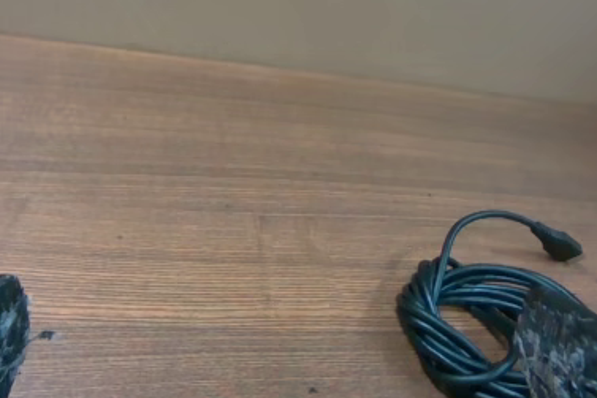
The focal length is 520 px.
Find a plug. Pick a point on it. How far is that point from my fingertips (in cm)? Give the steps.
Where the fingertips would meet: at (274, 307), depth ≈ 9.5 cm
Plug: at (561, 248), depth ≈ 40.1 cm
Ahead = object depth - fingertip depth = 40.1 - 9.5 = 30.6 cm
Right of the fingertips ≈ 22.2 cm
Down from the fingertips ≈ 6.3 cm
Total distance = √(ahead² + right² + down²) = √(30.6² + 22.2² + 6.3²) = 38.3 cm
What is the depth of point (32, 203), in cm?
35.4
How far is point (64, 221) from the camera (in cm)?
34.5
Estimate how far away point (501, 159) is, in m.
0.545
